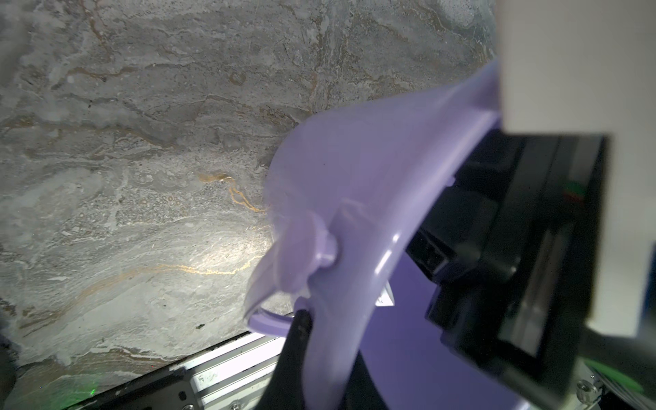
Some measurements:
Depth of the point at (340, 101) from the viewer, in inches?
Somewhere near 9.4 inches.
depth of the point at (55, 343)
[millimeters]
The camera is 193 millimeters from the point at (55, 343).
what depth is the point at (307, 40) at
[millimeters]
216 millimeters.
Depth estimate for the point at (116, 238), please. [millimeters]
Roughly 193 millimeters from the viewpoint.
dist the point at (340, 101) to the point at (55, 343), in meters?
That's roughly 0.323 meters.
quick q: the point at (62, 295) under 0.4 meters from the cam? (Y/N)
Y.
